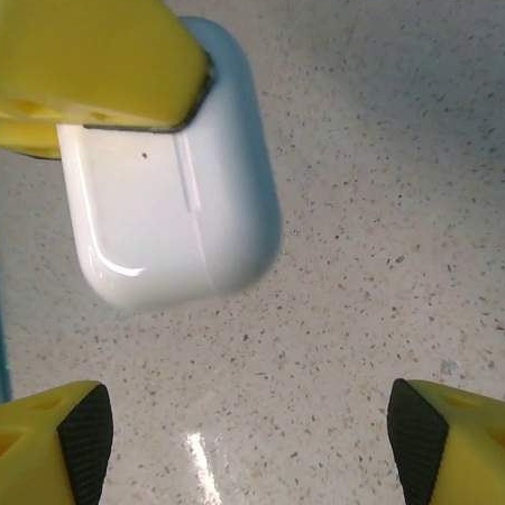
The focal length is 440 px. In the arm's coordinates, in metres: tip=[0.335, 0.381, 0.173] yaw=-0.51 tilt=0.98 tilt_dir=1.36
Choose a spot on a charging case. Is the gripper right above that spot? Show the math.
Charging case: pixel (168, 190)
Going straight down, the gripper lands at: (373, 434)
Offset right in the image: about -0.002 m
Offset up in the image: about 0.034 m
Image right, in the arm's axes = (cos(yaw), sin(yaw)) = (cos(-0.51), sin(-0.51)) = (0.873, -0.488)
Image up, in the arm's axes = (-sin(yaw), cos(yaw)) = (0.488, 0.873)
Move = offset right * image right + offset up * image up = -0.002 * (0.873, -0.488) + 0.034 * (0.488, 0.873) = (0.015, 0.031) m
Target = tip + move = (0.335, 0.381) + (0.015, 0.031) = (0.350, 0.412) m
Length of the move = sqrt(0.015^2 + 0.031^2) = 0.034 m
Lined up (within 0.02 m)? 0.034 >= 0.02, so no
